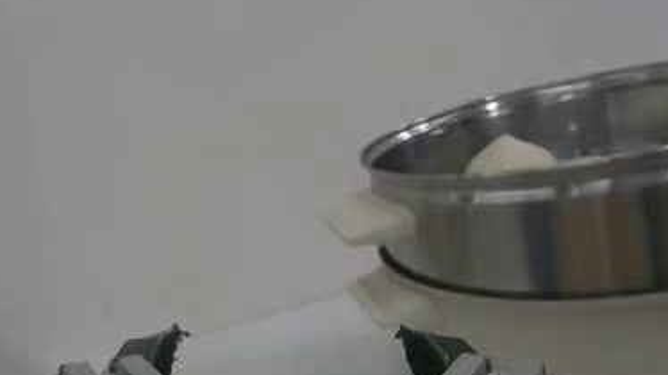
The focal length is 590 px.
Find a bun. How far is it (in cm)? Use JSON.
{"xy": [506, 152], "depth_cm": 45.7}
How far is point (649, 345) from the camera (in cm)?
28.1
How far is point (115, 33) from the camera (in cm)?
65.9
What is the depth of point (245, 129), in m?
0.70
